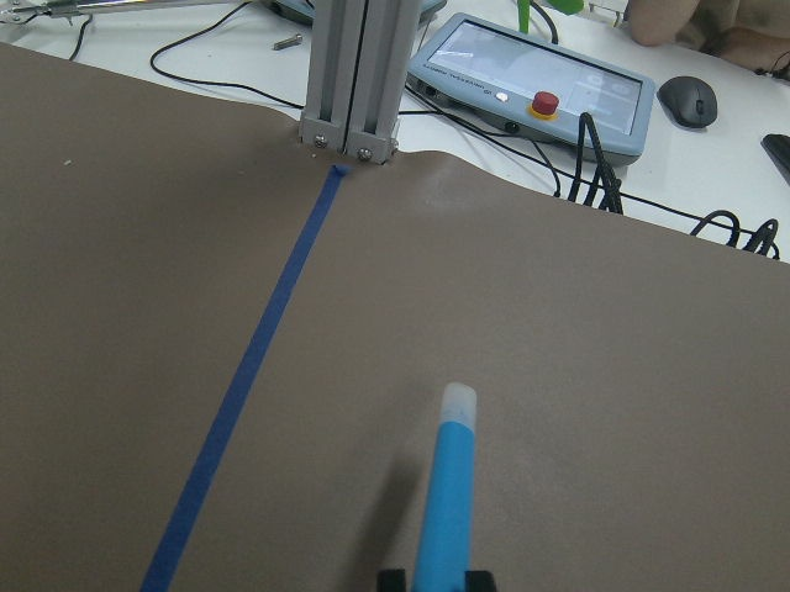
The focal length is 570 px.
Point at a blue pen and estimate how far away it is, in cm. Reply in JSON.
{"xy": [442, 555], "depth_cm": 17.1}
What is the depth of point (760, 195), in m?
0.707
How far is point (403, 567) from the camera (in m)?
0.245
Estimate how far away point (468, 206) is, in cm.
41.4
